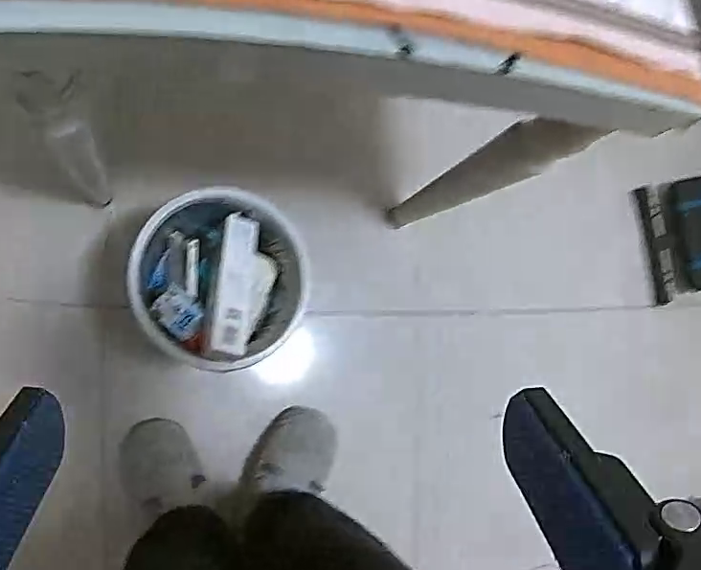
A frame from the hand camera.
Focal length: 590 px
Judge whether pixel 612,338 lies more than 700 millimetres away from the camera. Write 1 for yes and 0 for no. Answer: 1
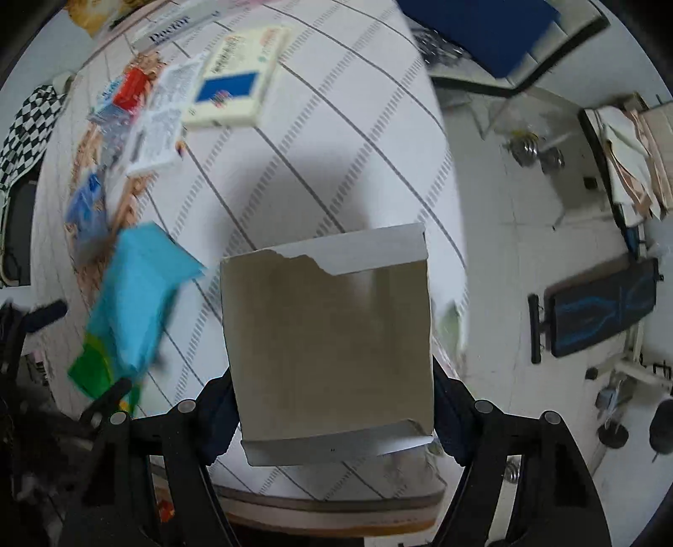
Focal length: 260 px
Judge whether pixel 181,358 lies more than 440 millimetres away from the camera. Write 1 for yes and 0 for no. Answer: 0
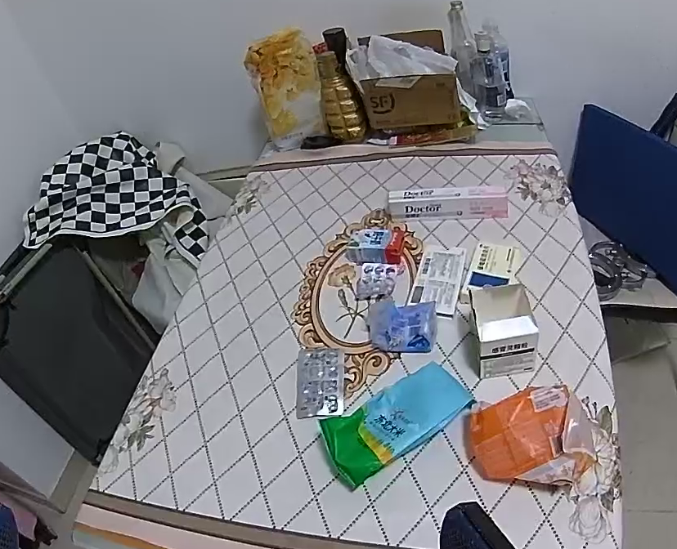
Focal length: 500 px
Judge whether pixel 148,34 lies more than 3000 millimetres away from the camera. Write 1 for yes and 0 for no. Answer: 0
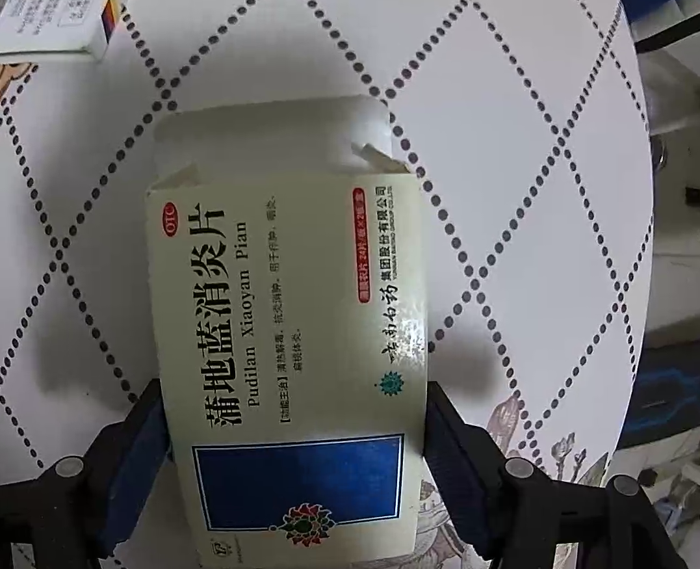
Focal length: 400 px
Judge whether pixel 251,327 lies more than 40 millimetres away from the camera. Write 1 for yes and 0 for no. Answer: 1
